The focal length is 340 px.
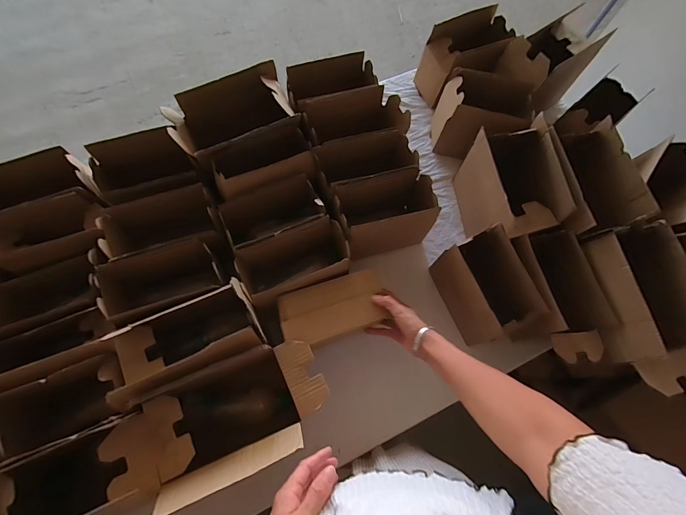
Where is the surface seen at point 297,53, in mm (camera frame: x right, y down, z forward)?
(-269, -1214, 2033)

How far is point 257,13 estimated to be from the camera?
6.837ft

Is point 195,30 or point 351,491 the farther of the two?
point 195,30

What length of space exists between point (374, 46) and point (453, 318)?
6.047 ft

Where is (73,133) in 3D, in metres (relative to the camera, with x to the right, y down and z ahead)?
(-1.365, -0.629, 1.725)

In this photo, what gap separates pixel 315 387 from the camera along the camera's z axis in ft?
1.873

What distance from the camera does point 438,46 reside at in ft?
2.830

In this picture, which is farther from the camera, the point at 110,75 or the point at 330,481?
the point at 110,75

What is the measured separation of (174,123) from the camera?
2.284 ft

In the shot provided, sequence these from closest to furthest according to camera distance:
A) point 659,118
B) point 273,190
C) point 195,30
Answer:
point 273,190 < point 659,118 < point 195,30

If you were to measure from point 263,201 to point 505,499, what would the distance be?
2.075 ft

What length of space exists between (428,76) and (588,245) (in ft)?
1.914

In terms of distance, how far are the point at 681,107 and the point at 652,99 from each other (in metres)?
0.081

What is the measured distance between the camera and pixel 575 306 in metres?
0.678

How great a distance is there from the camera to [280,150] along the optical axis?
70.1cm

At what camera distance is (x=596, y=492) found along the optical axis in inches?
9.02

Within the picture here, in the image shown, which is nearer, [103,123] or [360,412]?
[360,412]

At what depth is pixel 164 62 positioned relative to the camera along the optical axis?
6.330 feet

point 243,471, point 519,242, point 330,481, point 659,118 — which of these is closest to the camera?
point 330,481

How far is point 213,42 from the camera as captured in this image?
1984 mm

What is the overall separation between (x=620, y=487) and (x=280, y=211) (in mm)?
666

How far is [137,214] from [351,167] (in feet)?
1.450

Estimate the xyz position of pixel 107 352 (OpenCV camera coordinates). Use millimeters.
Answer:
(-395, 159, 572)
